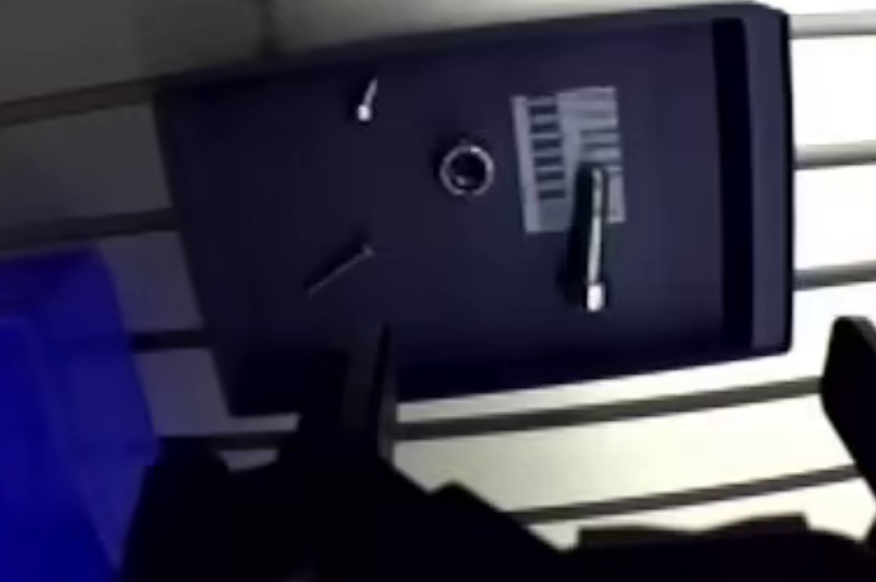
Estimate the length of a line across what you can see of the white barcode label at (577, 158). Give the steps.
Real span: about 3.7 cm
Endpoints: (517, 164), (621, 154)
Span in pixels = sqrt((621 - 517)^2 + (164 - 154)^2) = 104 px
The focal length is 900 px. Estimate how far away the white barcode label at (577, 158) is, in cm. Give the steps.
Distance = focal length * real span / span in pixels = 900 * 3.7 / 104 = 32.0 cm
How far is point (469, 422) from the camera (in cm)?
36.4
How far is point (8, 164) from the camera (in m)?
0.318
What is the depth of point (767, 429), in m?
0.359
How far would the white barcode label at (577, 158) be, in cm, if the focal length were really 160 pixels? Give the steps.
Distance = focal length * real span / span in pixels = 160 * 3.7 / 104 = 5.7 cm
